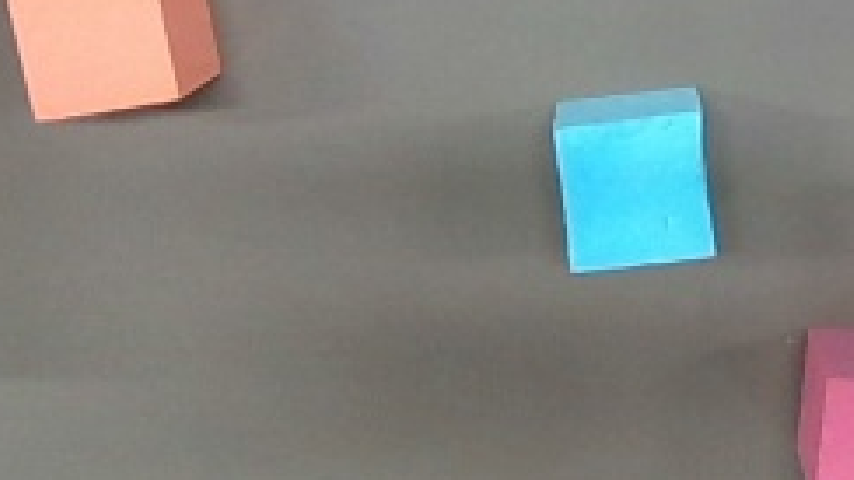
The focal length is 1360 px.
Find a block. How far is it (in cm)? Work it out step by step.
Position in the image: (113, 19)
Edges: (19, 46), (208, 11)
Span in the image = √((208 − 19)² + (46 − 11)²) = 192 px
Actual span ≈ 7.6 cm
Distance from the camera = focal length × actual span / span in the image = 1360 × 7.6 / 192 = 53.8 cm
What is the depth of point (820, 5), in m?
0.584
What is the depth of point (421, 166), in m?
0.601
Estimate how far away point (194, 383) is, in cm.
62.3
